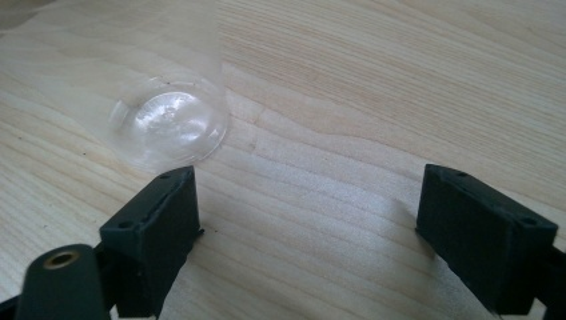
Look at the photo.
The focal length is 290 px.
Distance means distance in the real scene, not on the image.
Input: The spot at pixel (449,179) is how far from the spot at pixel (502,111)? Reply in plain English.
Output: Just about 0.078 m.
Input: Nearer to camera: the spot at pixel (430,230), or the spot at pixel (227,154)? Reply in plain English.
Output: Pretty sure it's the spot at pixel (430,230).
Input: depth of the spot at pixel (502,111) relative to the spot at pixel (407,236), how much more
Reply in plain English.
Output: 0.027 m behind.
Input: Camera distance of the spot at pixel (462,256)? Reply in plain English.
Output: I'd say 0.072 m.
